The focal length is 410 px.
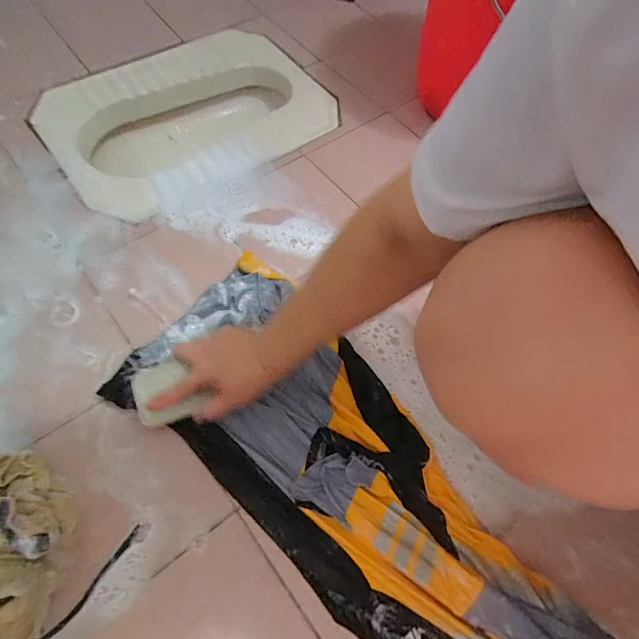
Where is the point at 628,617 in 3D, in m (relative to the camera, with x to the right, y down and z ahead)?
(0.316, 0.305, 0.421)

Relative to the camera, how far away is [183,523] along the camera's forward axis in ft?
1.438

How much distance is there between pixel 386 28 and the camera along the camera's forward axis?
0.923 m

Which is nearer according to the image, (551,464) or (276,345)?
(551,464)

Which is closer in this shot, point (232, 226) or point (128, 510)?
point (128, 510)

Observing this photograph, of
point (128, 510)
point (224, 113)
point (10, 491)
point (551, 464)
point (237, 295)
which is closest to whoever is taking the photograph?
point (551, 464)

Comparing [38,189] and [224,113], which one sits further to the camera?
[224,113]

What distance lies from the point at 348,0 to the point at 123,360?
0.914m

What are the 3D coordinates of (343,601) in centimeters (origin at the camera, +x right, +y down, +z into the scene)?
(2.4, 28.3, 41.2)

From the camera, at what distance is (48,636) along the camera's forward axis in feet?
1.272

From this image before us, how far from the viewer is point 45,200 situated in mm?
621

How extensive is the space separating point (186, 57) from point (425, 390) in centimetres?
74.2

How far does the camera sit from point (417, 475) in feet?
1.527

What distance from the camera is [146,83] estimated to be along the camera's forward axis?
0.733 metres

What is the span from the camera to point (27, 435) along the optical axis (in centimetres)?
47.3

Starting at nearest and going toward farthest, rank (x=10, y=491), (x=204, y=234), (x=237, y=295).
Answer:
1. (x=10, y=491)
2. (x=237, y=295)
3. (x=204, y=234)

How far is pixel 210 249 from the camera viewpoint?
0.607m

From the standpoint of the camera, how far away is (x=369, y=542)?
42.6 centimetres

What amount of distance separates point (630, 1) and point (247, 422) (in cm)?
45.8

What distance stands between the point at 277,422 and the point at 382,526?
0.161 meters

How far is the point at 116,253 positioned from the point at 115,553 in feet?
1.267

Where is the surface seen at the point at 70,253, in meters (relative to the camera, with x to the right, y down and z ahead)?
(-0.355, -0.095, 0.586)

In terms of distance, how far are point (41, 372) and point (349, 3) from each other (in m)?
0.964
